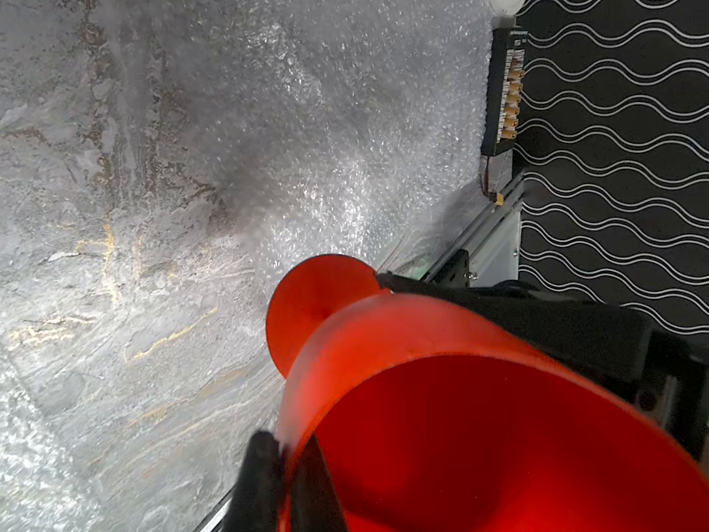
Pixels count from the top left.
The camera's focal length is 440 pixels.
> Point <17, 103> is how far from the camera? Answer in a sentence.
The camera is 17.4cm from point <17, 103>.
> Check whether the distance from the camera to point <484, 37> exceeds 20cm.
Yep
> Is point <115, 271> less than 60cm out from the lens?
Yep
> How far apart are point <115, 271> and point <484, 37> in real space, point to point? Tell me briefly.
43.9cm or so.
